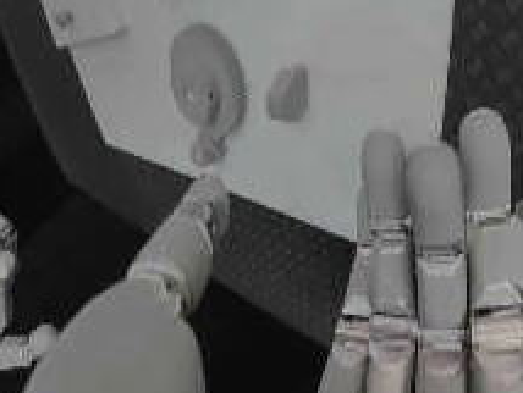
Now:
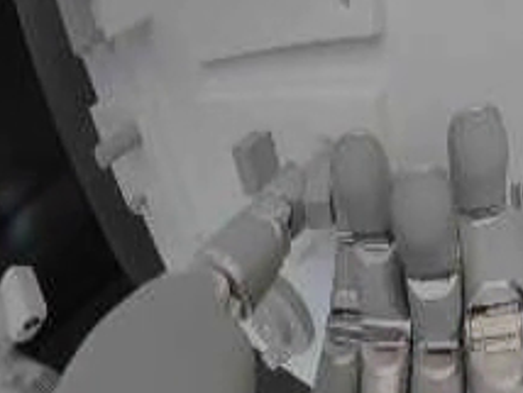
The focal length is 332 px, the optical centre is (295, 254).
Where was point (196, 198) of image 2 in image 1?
out of view
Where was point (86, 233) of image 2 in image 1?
[32, 158]
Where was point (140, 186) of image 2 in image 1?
[68, 0]
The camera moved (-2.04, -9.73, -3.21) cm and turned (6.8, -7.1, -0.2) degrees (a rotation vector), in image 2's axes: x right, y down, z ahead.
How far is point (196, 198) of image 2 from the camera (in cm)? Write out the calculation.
Match in image 1: out of view, so can't triangulate
Estimated depth ≈ 24.4 cm
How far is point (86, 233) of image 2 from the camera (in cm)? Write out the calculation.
Match in image 1: (32, 158)
Lens distortion: too large to triangulate
Estimated depth ≈ 117.0 cm
